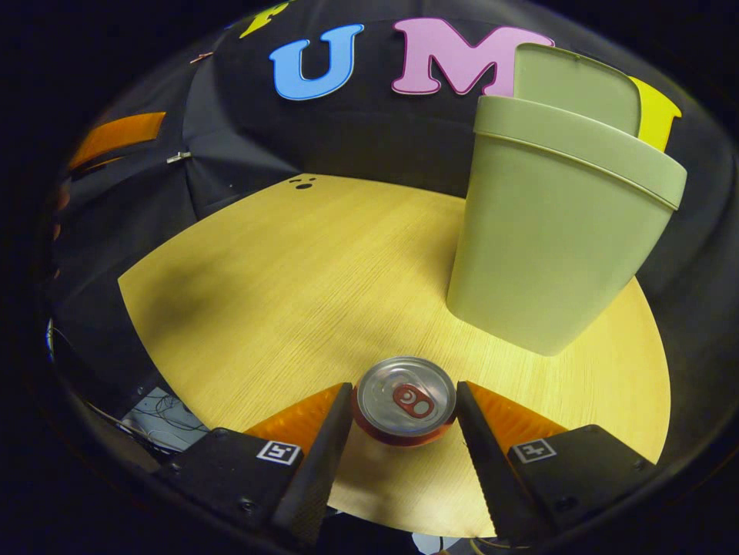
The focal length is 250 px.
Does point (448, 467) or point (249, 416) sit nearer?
point (448, 467)

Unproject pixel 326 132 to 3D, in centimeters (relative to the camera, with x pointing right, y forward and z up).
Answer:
(-14.2, 60.0, 48.0)

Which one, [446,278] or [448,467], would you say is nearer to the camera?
[448,467]

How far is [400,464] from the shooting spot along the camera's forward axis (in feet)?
0.522

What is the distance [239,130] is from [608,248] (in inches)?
39.98

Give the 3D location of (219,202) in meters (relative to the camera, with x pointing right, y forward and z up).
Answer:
(-0.545, 0.724, 0.303)

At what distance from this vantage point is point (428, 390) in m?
0.121

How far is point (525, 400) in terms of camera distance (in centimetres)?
19.6

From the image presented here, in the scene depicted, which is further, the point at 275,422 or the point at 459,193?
the point at 459,193

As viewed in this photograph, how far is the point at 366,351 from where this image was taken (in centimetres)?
26.7

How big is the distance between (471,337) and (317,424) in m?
0.234

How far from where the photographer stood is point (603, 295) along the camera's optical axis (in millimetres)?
153

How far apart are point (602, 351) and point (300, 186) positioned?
861 millimetres

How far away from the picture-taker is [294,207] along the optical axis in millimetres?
577

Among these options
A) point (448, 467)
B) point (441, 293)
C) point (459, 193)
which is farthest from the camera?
point (459, 193)

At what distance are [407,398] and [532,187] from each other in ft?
0.644

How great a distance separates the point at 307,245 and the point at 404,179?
0.379m

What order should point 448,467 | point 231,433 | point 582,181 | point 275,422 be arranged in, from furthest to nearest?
1. point 448,467
2. point 582,181
3. point 275,422
4. point 231,433

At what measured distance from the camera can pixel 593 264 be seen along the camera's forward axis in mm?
147

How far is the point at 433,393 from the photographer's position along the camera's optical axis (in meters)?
0.119

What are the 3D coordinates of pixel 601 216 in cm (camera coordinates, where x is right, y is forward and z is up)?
(17.7, 12.1, 5.8)

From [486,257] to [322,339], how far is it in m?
0.211

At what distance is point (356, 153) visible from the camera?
0.637 metres
